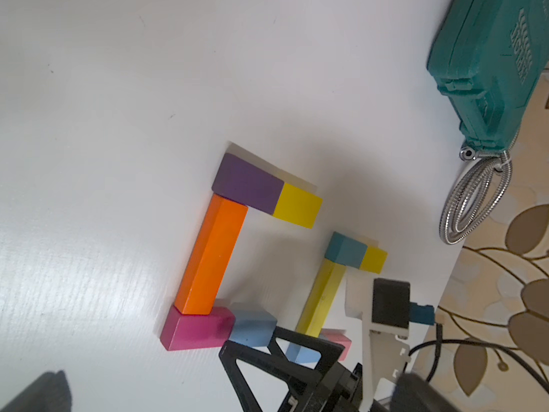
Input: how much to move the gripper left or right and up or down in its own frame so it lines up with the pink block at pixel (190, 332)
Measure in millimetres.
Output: Left by 32mm and down by 117mm
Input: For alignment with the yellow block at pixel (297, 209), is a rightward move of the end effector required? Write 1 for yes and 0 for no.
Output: 1
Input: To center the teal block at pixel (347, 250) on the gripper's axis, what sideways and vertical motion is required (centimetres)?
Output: Right by 13.1cm and down by 12.9cm
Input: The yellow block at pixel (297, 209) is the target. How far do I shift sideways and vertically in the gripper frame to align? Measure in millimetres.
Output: Right by 59mm and down by 54mm
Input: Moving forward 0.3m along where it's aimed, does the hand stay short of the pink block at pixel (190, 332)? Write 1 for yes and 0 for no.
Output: 0
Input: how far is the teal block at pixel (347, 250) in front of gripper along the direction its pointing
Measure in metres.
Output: About 0.251m
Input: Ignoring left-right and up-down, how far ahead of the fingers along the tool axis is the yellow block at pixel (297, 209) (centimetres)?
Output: About 20.4cm
